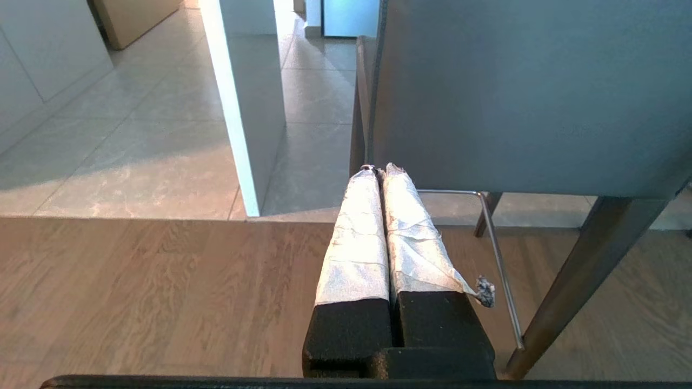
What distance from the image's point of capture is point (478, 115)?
34.4cm

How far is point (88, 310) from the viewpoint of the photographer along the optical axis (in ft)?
2.775

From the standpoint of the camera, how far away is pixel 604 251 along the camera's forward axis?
0.482 meters

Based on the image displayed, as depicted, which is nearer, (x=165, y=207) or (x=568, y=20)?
(x=568, y=20)

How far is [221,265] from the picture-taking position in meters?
0.951

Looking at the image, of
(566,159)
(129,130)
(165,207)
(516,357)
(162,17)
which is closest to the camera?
(566,159)

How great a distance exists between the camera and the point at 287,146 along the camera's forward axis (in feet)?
4.515

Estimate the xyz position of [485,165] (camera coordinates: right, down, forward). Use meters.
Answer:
(0.152, -0.036, 0.386)

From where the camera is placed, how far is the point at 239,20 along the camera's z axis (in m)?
0.821

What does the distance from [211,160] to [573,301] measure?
1.181m

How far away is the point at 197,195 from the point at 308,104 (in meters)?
0.714

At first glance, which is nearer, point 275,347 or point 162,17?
point 275,347

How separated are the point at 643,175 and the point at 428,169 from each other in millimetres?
240

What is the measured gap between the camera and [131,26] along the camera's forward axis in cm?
217.7

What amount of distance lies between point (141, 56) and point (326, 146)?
141.7cm

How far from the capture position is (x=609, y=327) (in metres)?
0.853

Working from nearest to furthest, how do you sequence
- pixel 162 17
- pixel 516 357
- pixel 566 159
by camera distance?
pixel 566 159 → pixel 516 357 → pixel 162 17

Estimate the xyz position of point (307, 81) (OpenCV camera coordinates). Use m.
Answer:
(-0.200, -0.603, 1.810)

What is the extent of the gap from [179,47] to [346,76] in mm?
1093

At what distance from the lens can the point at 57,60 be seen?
5.006ft

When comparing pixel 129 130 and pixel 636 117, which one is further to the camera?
pixel 129 130

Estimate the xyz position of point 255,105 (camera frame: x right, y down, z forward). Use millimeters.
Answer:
(-259, -266, 1001)

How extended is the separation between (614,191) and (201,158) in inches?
49.09
